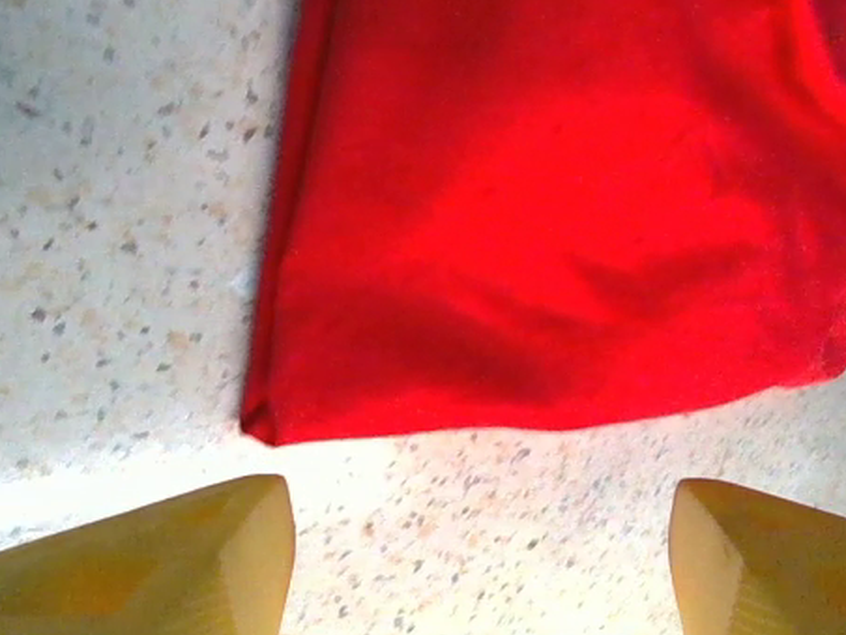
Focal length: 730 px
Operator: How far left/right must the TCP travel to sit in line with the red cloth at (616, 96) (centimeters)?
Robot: Right by 3.2 centimetres
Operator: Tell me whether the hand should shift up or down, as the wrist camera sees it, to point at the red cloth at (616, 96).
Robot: Up
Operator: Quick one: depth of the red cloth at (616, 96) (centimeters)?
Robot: 17.6 centimetres
